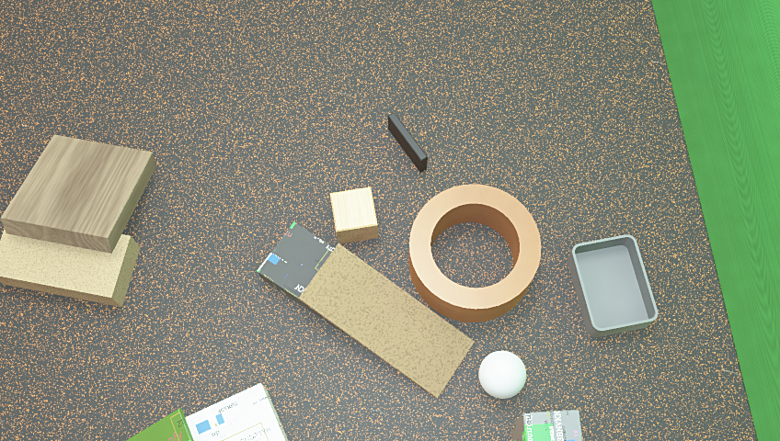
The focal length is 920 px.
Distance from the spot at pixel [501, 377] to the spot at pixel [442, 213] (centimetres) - 14.7 cm
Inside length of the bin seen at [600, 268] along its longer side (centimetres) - 7.5 cm
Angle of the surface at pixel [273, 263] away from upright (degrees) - 90°
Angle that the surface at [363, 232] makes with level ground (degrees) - 90°
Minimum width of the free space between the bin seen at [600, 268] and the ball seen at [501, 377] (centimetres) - 6.8 cm
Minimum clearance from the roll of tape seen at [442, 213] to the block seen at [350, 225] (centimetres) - 3.1 cm
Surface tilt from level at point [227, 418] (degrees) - 0°
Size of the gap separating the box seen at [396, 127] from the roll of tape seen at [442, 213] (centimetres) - 4.1 cm
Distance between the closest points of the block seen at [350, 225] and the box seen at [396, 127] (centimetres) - 5.3 cm
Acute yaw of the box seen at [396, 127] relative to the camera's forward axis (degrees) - 32°
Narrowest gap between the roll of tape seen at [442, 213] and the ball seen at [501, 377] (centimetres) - 3.2 cm
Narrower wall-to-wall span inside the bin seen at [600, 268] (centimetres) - 5.3 cm
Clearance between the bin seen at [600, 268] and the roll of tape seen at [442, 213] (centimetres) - 3.1 cm
